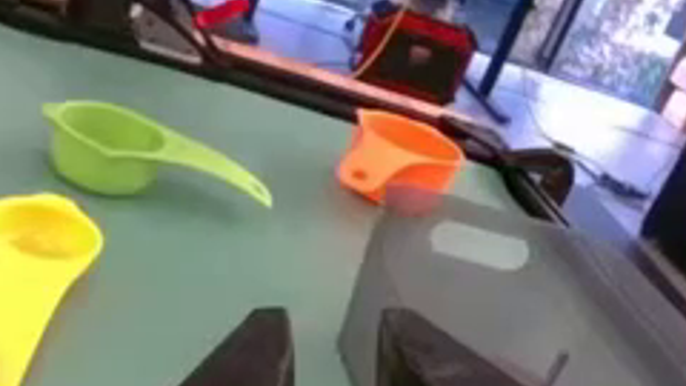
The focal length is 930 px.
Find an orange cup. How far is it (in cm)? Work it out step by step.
Location: (401, 152)
Endpoints: (352, 145), (452, 182)
Apparent size = sqrt((452 - 352)**2 + (182 - 145)**2) = 107 px
Physical size ~ 8.0 cm
Depth = focal length * physical size / apparent size = 930 * 8.0 / 107 = 69.5 cm
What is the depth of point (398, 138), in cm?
73.1
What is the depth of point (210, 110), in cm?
71.5
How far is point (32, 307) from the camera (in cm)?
39.6
